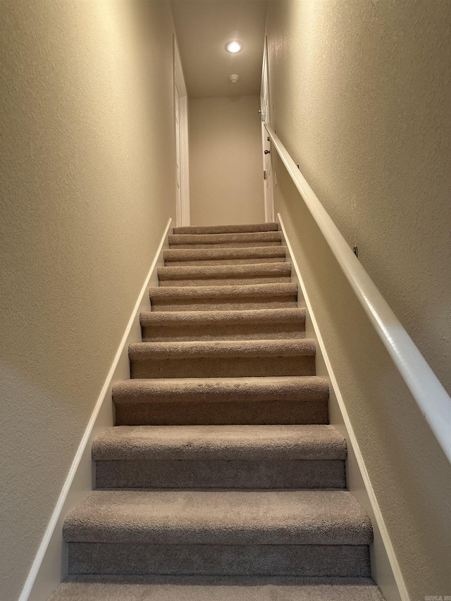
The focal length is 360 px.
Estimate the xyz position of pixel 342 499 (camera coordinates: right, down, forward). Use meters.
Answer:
(0.37, 0.62, 1.13)

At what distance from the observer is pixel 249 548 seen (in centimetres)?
103

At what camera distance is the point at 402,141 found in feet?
2.71

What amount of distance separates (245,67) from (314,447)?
15.6 feet

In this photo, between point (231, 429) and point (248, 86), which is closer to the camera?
point (231, 429)

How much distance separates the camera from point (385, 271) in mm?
929

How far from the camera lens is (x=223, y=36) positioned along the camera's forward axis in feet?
13.1

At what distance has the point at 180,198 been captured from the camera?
414 cm

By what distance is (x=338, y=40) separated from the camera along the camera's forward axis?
4.19ft

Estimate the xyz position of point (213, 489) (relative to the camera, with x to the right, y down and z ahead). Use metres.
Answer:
(-0.04, 0.64, 1.23)

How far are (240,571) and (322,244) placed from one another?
122 cm

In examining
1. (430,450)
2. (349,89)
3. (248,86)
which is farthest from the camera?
(248,86)

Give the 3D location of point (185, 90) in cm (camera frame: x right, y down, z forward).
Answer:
(-53, -279, 479)

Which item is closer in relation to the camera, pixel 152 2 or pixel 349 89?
pixel 349 89

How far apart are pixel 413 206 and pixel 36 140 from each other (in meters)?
1.03

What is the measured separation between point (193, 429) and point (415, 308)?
972 mm

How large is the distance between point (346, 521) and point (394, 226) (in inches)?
32.2

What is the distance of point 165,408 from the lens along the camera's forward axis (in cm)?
152

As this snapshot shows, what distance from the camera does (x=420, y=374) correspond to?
63 cm

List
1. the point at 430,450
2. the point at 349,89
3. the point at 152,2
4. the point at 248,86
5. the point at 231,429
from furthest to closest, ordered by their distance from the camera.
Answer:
the point at 248,86
the point at 152,2
the point at 231,429
the point at 349,89
the point at 430,450

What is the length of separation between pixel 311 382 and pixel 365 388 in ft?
1.34

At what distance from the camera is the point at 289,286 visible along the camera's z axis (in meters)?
2.14

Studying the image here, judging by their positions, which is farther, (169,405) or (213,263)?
(213,263)
